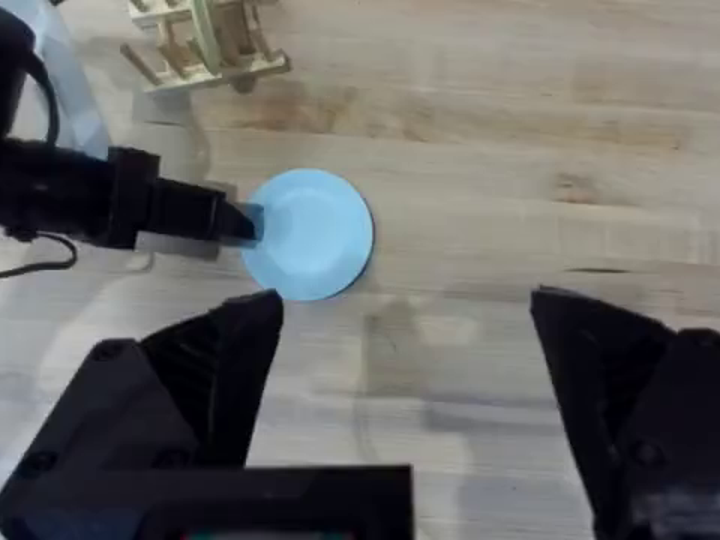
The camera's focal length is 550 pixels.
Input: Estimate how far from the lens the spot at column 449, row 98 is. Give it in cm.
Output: The depth is 48.3 centimeters.
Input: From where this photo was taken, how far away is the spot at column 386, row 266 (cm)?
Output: Maybe 47.4 centimeters.
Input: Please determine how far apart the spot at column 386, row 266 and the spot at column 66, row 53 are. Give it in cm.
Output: Around 27.1 centimeters, point to point.
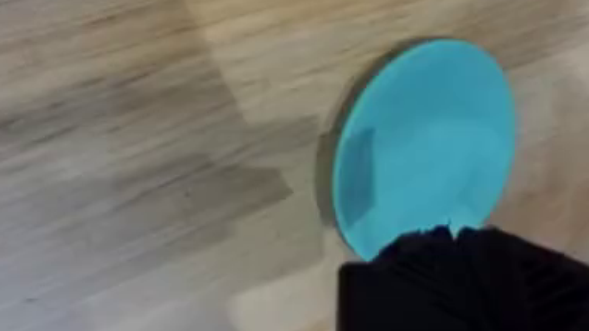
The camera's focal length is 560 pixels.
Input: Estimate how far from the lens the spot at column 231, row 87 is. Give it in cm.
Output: The depth is 21.6 centimeters.
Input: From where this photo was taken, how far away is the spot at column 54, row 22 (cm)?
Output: Maybe 18.1 centimeters.
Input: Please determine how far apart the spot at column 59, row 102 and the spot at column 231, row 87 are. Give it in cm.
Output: Around 6.0 centimeters, point to point.
